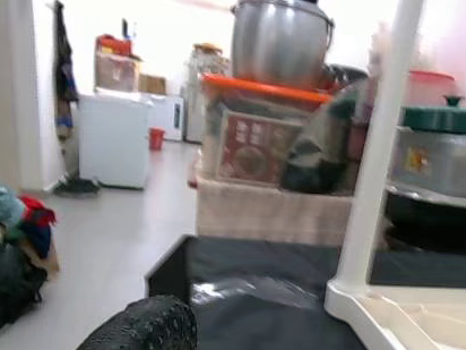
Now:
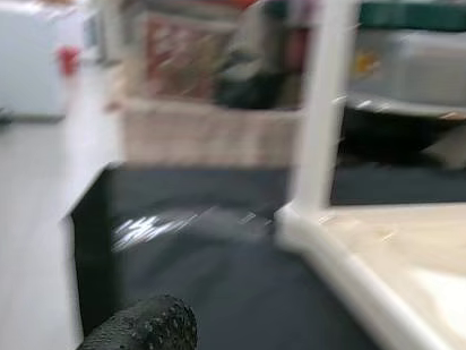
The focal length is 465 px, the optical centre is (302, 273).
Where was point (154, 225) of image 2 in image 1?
[221, 289]
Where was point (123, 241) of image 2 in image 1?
[194, 301]
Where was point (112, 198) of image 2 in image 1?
[188, 264]
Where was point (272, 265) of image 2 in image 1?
[316, 331]
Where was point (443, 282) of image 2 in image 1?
out of view
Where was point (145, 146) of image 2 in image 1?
[215, 220]
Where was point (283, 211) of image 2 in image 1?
[330, 285]
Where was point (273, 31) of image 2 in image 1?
[337, 127]
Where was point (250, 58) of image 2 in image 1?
[315, 149]
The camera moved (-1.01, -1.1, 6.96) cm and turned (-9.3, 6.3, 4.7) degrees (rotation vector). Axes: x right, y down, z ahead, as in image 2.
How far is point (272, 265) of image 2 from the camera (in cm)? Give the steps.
Same point in image 1: (316, 331)
Lens distortion: small
Corrected for the turn = (316, 331) rotated by (9.3, -6.3, -4.7) degrees = (266, 256)
Disparity in y = 256 - 265 = -9 px, too small to triangulate
Estimated depth ≈ 43.1 cm
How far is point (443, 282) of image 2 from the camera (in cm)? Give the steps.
Same point in image 1: out of view, so can't triangulate
Estimated depth ≈ 43.9 cm
